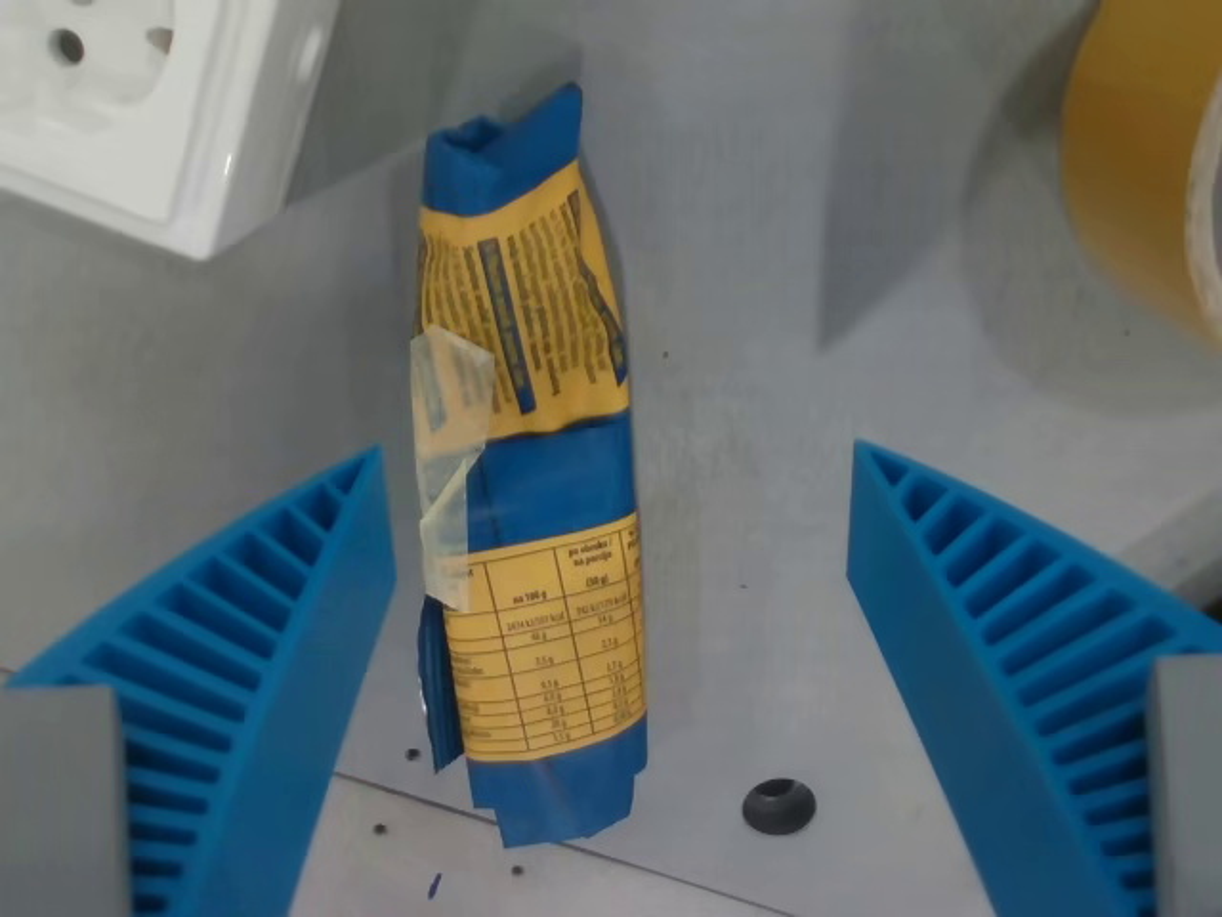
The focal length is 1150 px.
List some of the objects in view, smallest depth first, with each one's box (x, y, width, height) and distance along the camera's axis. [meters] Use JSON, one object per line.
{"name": "white power socket", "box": [0, 0, 340, 260], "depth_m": 0.168}
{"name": "yellow tape roll", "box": [1062, 0, 160, 342], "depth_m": 0.186}
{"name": "blue and yellow wrapper", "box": [416, 86, 231, 760], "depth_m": 0.235}

